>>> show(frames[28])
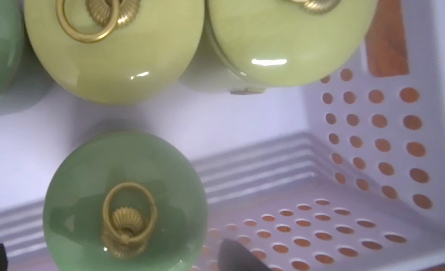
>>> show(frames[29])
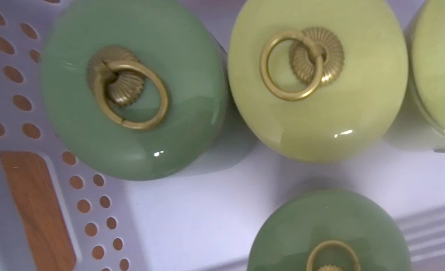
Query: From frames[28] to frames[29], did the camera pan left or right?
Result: left
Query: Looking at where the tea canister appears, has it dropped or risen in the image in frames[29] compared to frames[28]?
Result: dropped
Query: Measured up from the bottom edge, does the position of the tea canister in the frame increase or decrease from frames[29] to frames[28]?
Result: increase
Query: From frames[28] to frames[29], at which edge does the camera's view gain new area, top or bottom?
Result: top
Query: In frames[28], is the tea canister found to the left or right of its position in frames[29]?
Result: left
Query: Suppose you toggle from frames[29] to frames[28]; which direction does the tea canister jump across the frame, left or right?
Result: left
